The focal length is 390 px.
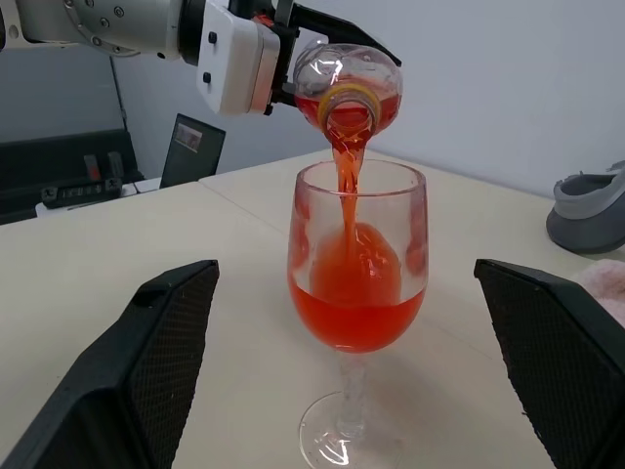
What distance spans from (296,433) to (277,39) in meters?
0.240

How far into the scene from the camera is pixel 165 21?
0.770 feet

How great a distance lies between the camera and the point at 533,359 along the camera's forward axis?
0.077 m

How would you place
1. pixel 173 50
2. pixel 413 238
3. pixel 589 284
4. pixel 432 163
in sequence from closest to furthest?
pixel 413 238, pixel 173 50, pixel 589 284, pixel 432 163

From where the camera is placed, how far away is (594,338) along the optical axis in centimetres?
6.3

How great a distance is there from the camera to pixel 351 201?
0.165 metres

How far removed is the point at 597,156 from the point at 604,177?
45mm

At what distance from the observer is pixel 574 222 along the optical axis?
438 mm

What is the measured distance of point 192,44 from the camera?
24.2 cm

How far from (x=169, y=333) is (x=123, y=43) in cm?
24.5

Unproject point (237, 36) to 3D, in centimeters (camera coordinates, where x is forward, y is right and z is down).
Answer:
(18.8, -3.5, -10.0)

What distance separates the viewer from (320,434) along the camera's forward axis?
0.823 ft

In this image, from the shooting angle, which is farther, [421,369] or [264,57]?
[421,369]

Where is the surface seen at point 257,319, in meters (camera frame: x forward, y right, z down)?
(0.353, -0.047, 0.076)

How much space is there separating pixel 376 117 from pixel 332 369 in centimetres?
19.9

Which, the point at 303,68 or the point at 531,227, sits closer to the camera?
the point at 303,68

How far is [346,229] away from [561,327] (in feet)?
0.351

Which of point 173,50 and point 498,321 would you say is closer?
point 498,321

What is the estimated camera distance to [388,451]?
23.9 centimetres

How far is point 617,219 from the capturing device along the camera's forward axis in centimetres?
40.6

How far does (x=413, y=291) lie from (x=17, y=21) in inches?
11.14

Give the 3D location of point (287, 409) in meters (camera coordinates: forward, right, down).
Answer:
(0.268, -0.015, 0.120)

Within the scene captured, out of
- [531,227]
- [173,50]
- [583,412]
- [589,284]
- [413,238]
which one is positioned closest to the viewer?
[583,412]
